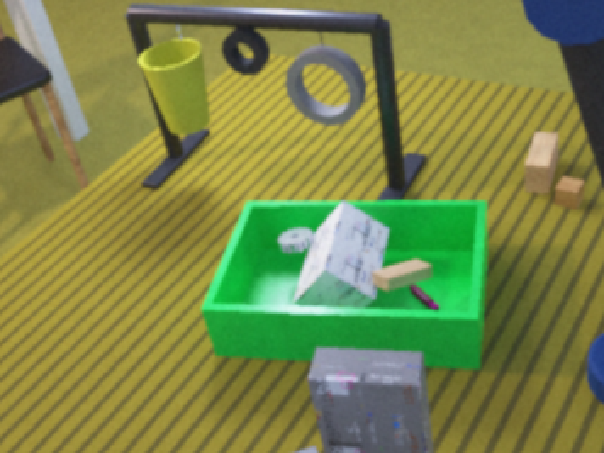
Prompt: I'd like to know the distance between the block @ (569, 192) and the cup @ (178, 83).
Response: Roughly 52.7 cm.

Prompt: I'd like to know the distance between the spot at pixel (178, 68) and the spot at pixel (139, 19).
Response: Roughly 11.6 cm.

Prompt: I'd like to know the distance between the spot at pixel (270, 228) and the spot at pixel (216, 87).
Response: Roughly 50.7 cm.

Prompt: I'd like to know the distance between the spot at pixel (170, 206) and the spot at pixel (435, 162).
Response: Roughly 39.2 cm.

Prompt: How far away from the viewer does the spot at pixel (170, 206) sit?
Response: Roughly 122.2 cm.

